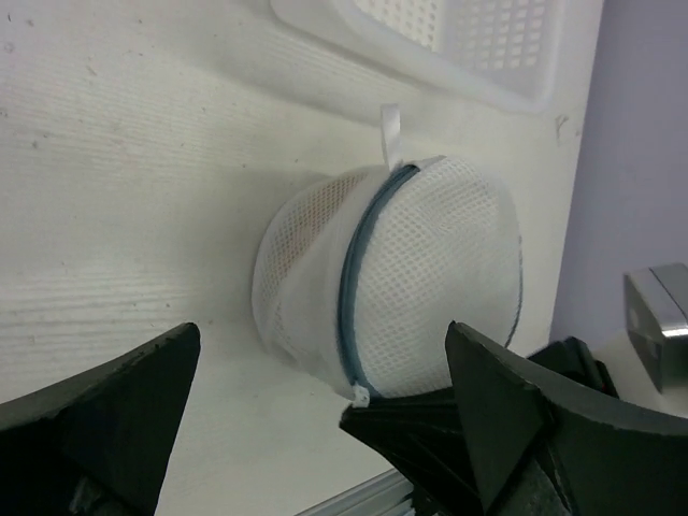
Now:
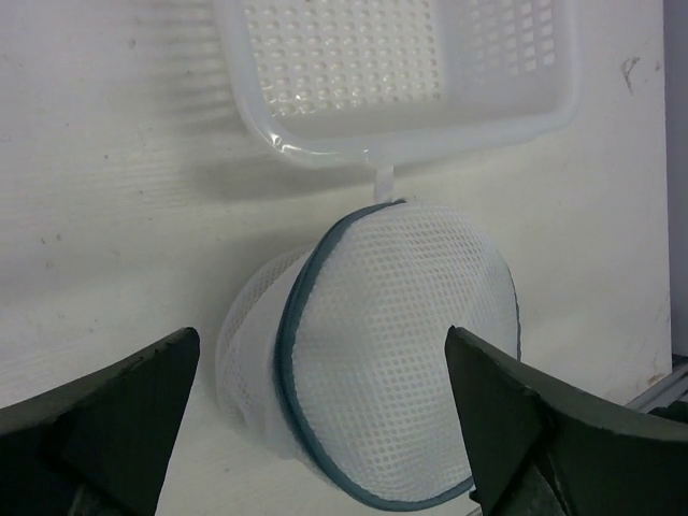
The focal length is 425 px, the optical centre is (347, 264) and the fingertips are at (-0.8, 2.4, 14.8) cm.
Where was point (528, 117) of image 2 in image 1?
[514, 94]
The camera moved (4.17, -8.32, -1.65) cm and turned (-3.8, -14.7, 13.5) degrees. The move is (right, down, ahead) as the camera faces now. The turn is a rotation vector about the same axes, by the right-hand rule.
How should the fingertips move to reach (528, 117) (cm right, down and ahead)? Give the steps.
In image 1: (514, 94)
Lens distortion: small
Without the rotation = (514, 94) rotated by (3.8, 14.7, -13.5) degrees = (606, -21)
Shift in y = -21 - 117 = -138 px
Pixels from centre = -21 - 264 = -285 px
Depth = (focal length * move down - pixels from centre * move ahead) / shift = (425 * (-8.32) - (-285) * (-1.65)) / (-138) = (-3536 - 470.25) / (-138) = -4006.25 / (-138) = 29.0 cm
Right of the camera: about 12.6 cm
Down from the camera: about -10.2 cm
From the fingertips = (right, down, depth) - fingertips = (12.6, -10.2, 29.0) - (-0.8, 2.4, 14.8) = (13.4, -12.6, 14.2) cm
Between the fingers? no
